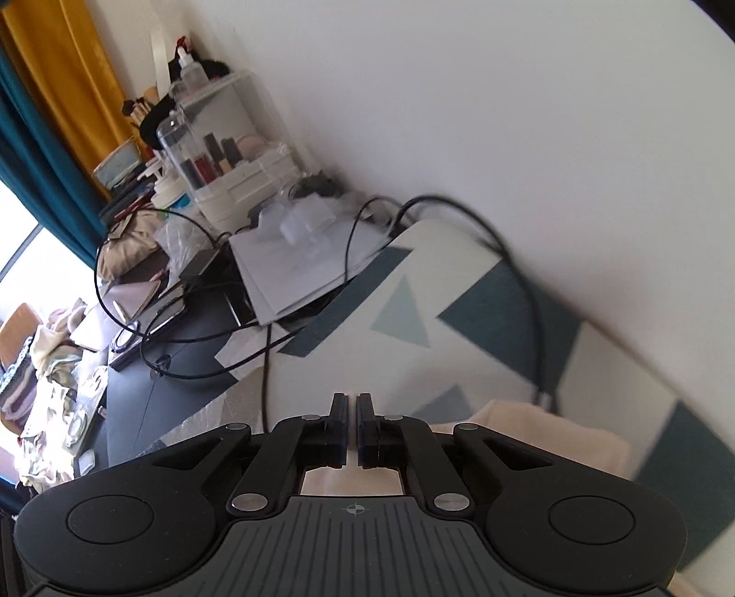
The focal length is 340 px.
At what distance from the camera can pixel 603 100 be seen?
0.09 m

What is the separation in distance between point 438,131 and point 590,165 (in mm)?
113

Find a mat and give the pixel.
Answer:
(459, 294)

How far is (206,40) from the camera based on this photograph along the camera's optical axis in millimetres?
410

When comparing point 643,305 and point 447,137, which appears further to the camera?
point 447,137

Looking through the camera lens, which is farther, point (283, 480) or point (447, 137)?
point (447, 137)

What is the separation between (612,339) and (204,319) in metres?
0.36

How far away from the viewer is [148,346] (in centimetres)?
34.9

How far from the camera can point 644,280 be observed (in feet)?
0.42

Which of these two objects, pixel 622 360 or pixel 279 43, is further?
pixel 279 43

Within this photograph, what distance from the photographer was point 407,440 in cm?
8.2

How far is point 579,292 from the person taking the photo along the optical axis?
0.589ft

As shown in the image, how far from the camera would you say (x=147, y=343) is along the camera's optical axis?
13.83 inches

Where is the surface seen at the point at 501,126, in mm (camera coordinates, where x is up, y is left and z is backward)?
(109, -86, -158)

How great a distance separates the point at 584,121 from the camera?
0.11 m

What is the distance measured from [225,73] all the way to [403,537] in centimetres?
65.4

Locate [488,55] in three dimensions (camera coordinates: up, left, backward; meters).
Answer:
(0.136, -0.071, -0.128)

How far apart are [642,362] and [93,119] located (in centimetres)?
142.4
